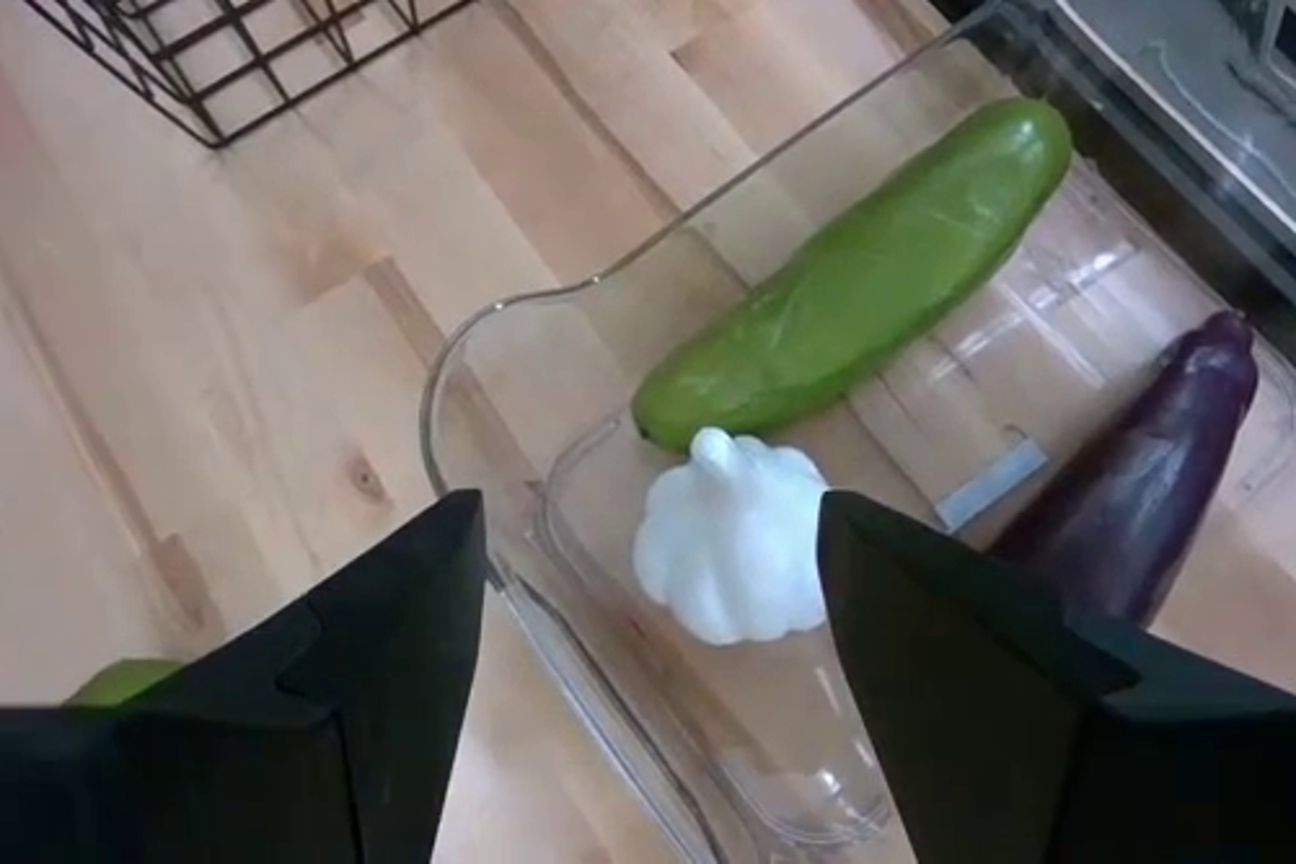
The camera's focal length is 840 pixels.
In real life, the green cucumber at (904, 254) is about 15.7 centimetres long.
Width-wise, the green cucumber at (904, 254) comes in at 4.2 centimetres.
